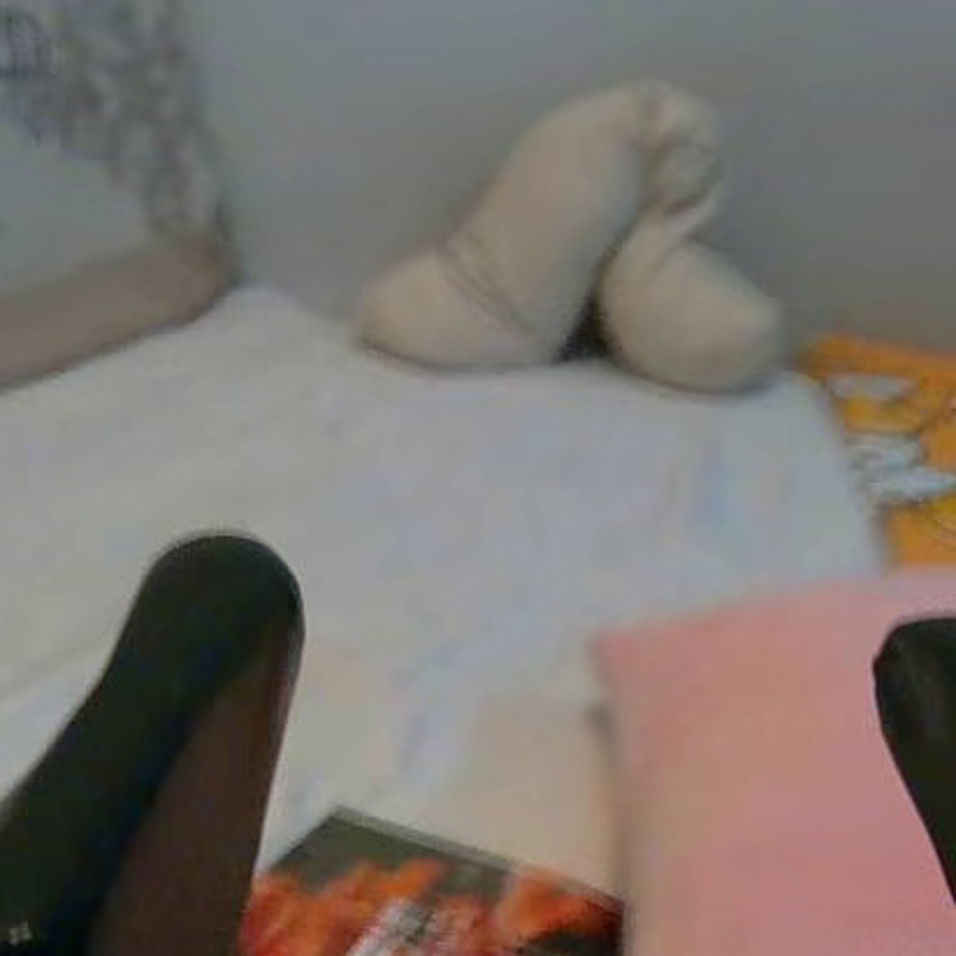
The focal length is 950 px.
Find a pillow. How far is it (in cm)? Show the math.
Position in the image: (497, 300)
Edges: (422, 363), (691, 98)
Span in pixels = √((691 − 422)² + (363 − 98)²) = 378 px
True span ≈ 37.7 cm
Depth = focal length × true span ÷ span in pixels = 950 × 37.7 ÷ 378 = 94.7 cm
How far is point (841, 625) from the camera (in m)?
0.323
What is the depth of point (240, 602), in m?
0.090
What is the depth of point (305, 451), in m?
0.765
